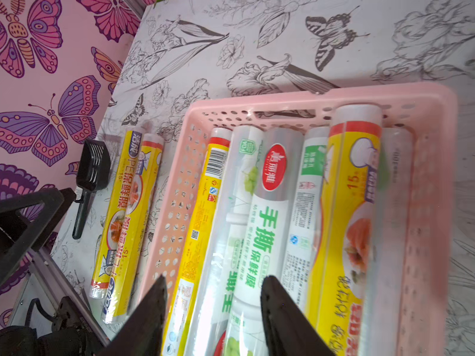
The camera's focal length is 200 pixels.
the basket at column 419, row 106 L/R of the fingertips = right
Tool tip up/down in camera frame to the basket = up
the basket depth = 6.2 inches
